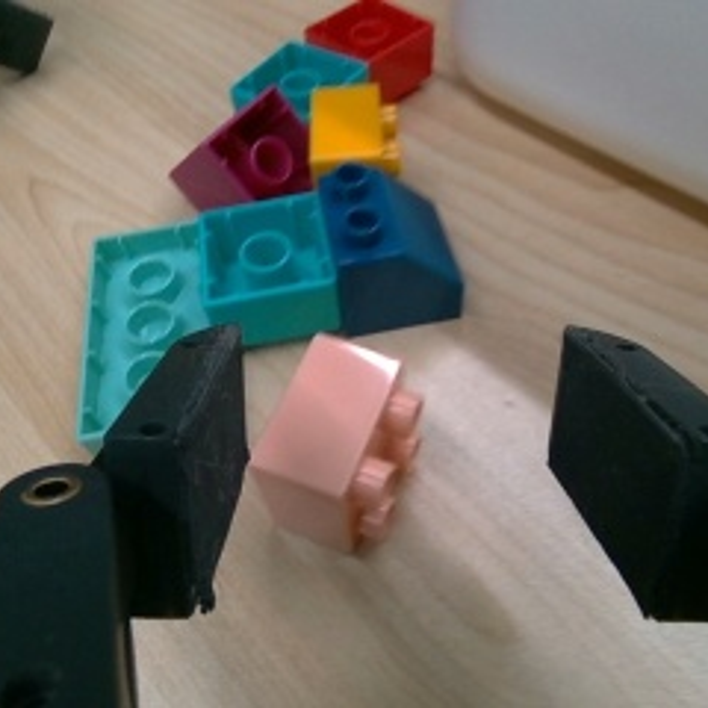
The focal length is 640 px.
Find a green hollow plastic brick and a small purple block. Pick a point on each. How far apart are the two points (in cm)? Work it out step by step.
Green hollow plastic brick: pixel (266, 261), depth ≈ 16.5 cm
Small purple block: pixel (246, 166), depth ≈ 18.1 cm
Difference in the image plane ≈ 3.0 cm
Depth difference = 18.1 − 16.5 = 1.6 cm
Straight-line distance = √(difference in the image plane² + depth difference²) = √(3.0² + 1.6²) = 3.4 cm
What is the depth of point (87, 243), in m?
0.197
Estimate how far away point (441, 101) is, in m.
0.223
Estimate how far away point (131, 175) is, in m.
0.214
